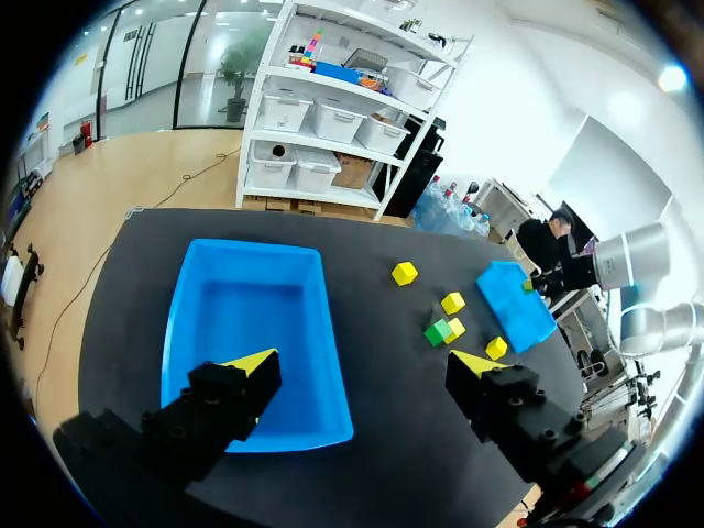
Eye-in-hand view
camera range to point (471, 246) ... 27 inches
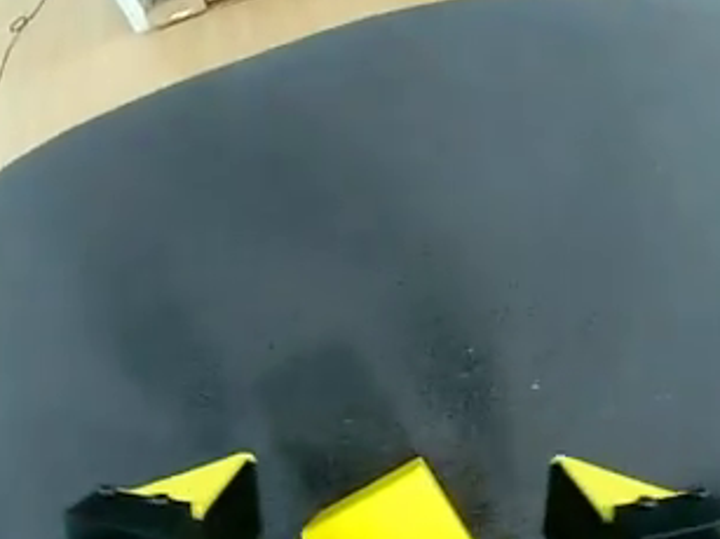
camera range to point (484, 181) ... 6 inches
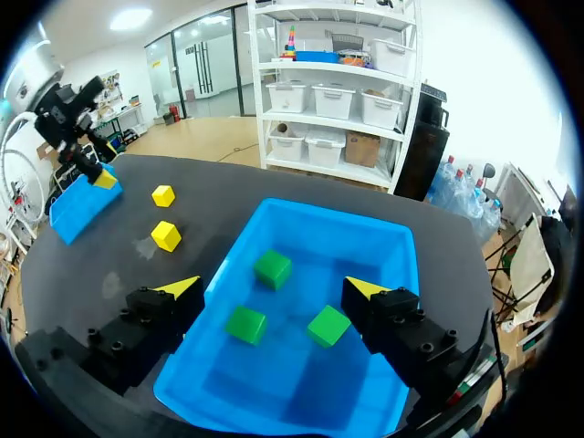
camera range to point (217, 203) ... 13 inches
